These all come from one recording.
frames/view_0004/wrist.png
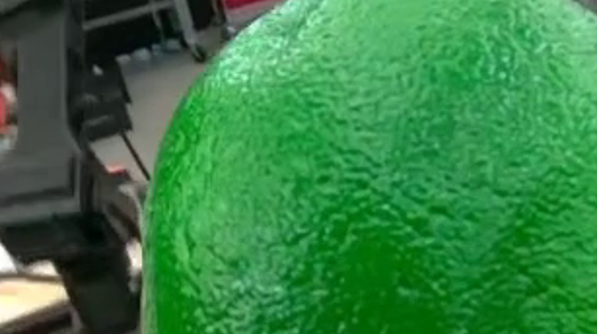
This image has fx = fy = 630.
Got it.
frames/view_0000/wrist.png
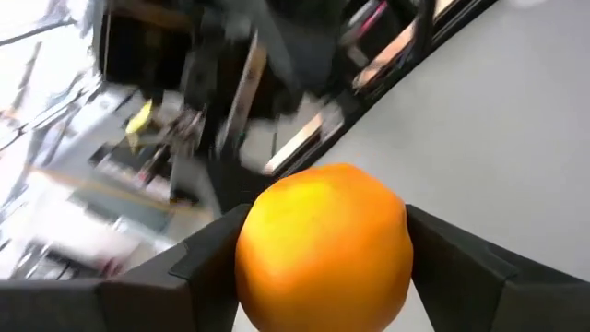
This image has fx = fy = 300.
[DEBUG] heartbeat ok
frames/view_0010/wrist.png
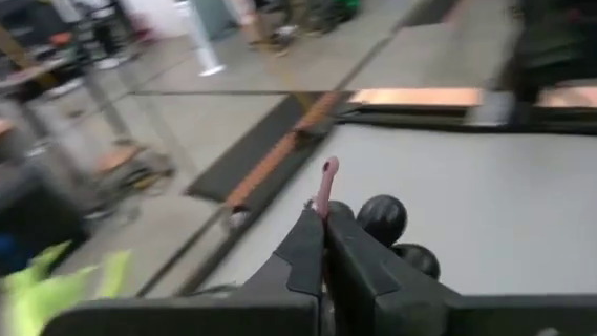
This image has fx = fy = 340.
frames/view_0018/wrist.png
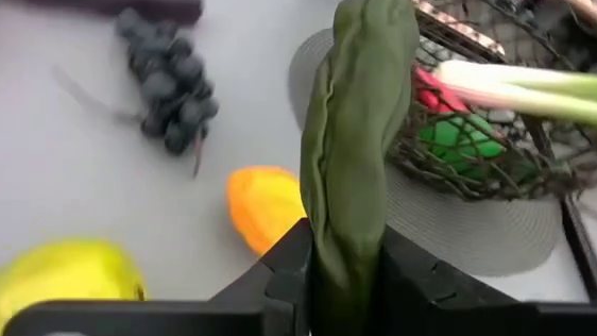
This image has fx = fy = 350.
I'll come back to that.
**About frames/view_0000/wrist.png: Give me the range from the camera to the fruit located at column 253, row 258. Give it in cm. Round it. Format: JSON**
{"result_cm": 7}

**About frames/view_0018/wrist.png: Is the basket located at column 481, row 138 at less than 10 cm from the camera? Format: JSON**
{"result": false}

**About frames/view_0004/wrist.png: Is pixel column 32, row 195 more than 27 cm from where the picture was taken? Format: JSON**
{"result": true}

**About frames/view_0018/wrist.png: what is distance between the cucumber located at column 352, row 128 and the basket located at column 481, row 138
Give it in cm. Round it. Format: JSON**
{"result_cm": 19}

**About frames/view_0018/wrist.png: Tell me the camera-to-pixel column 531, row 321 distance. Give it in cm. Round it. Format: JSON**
{"result_cm": 4}

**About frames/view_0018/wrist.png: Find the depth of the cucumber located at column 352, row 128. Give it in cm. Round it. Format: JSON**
{"result_cm": 9}

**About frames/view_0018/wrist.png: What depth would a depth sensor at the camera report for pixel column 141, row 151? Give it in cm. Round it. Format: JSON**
{"result_cm": 25}

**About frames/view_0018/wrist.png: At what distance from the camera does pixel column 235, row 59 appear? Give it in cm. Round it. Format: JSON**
{"result_cm": 35}

